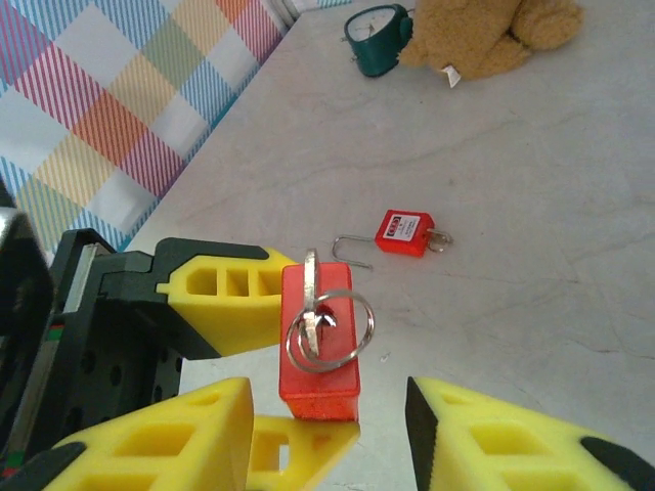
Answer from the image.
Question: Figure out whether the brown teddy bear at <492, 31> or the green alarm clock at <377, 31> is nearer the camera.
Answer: the brown teddy bear

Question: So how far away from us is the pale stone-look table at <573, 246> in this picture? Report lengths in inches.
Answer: 12.4 in

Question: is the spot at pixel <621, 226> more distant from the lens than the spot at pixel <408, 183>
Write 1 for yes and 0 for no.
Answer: 0

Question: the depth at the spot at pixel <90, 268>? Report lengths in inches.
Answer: 5.4 in

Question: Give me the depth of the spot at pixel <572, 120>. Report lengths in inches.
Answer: 14.7 in

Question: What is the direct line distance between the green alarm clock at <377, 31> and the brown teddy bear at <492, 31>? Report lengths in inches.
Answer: 6.3 in

